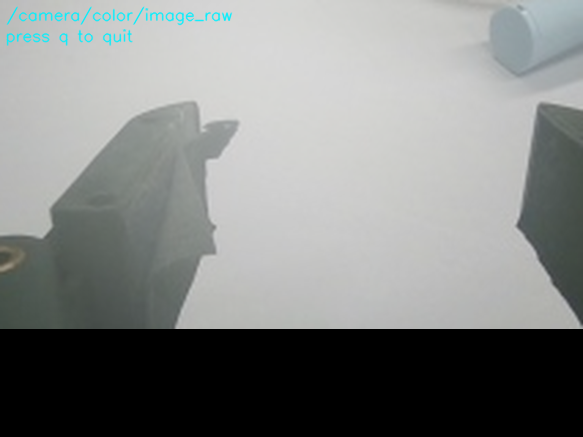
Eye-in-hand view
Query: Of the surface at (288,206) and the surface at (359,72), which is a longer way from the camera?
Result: the surface at (359,72)
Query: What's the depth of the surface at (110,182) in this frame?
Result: around 8.2 centimetres
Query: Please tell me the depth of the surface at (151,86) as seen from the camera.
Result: around 25.3 centimetres
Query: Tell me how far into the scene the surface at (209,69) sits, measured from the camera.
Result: around 26.4 centimetres
